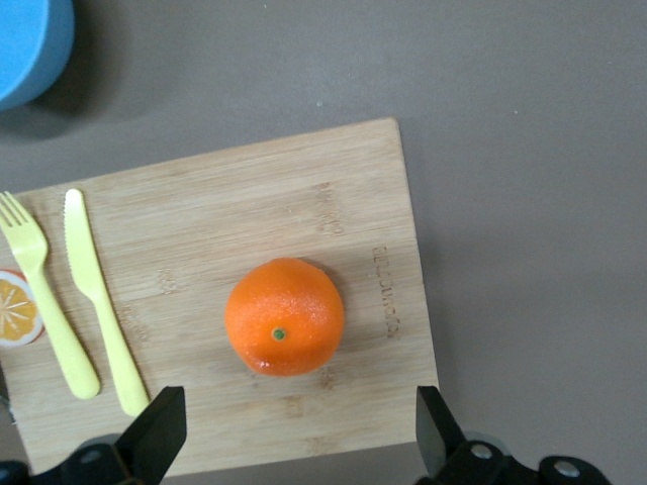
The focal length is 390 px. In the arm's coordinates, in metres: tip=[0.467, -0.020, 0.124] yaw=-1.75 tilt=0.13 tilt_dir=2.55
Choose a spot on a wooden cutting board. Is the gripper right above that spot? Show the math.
Wooden cutting board: pixel (183, 226)
Where the gripper would land: (315, 328)
Offset right in the picture ≈ -0.095 m
Offset up in the picture ≈ 0.053 m
Picture right, in the arm's axes = (cos(yaw), sin(yaw)) = (cos(-1.75), sin(-1.75)) = (-0.178, -0.984)
Picture up, in the arm's axes = (-sin(yaw), cos(yaw)) = (0.984, -0.178)
Move = offset right * picture right + offset up * picture up = -0.095 * (-0.178, -0.984) + 0.053 * (0.984, -0.178) = (0.069, 0.084) m
Goal = tip + move = (0.467, -0.020) + (0.069, 0.084) = (0.536, 0.064) m
Length of the move = sqrt(0.069^2 + 0.084^2) = 0.109 m
Lined up (within 0.02 m)? 0.109 >= 0.02, so no
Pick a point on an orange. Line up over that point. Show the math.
Orange: pixel (284, 312)
Where the gripper would land: (315, 328)
Offset right in the picture ≈ -0.017 m
Offset up in the picture ≈ 0.011 m
Picture right, in the arm's axes = (cos(yaw), sin(yaw)) = (cos(-1.75), sin(-1.75)) = (-0.178, -0.984)
Picture up, in the arm's axes = (-sin(yaw), cos(yaw)) = (0.984, -0.178)
Move = offset right * picture right + offset up * picture up = -0.017 * (-0.178, -0.984) + 0.011 * (0.984, -0.178) = (0.014, 0.015) m
Goal = tip + move = (0.467, -0.020) + (0.014, 0.015) = (0.481, -0.005) m
Length of the move = sqrt(0.014^2 + 0.015^2) = 0.021 m
Lined up to begin with (within 0.02 m)? 0.021 >= 0.02, so no
